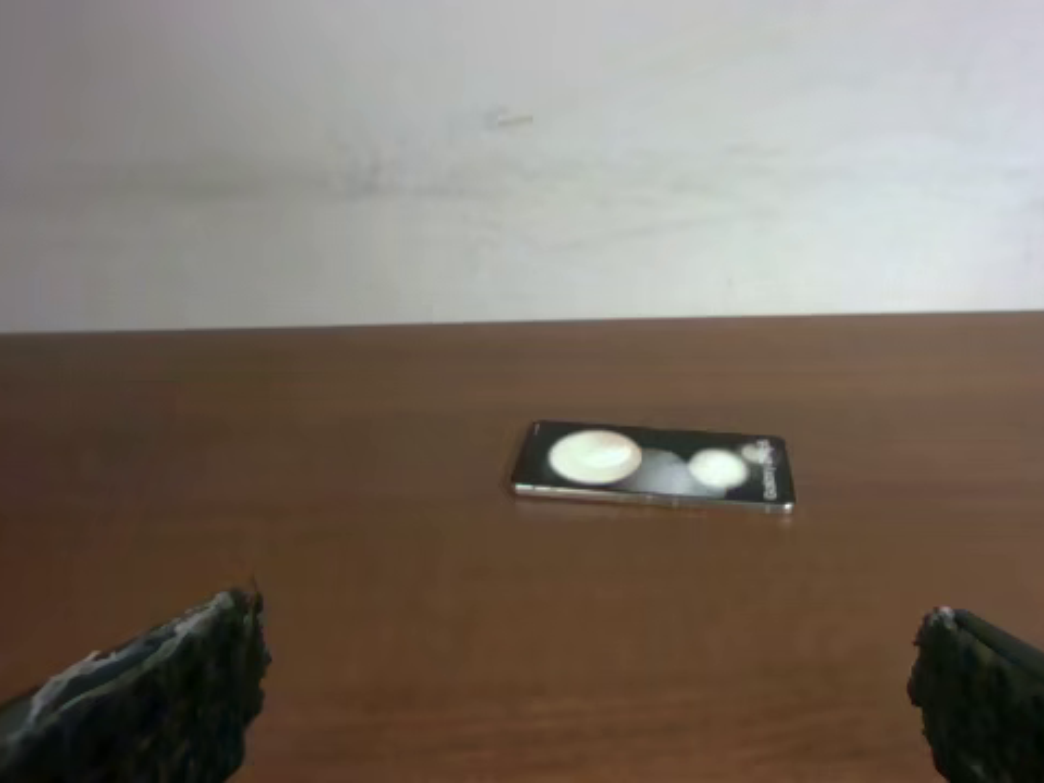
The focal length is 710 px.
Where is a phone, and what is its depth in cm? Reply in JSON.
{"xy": [614, 464], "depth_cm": 44.1}
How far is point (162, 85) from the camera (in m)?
0.540
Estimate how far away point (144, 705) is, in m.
0.071
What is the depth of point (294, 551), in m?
0.380
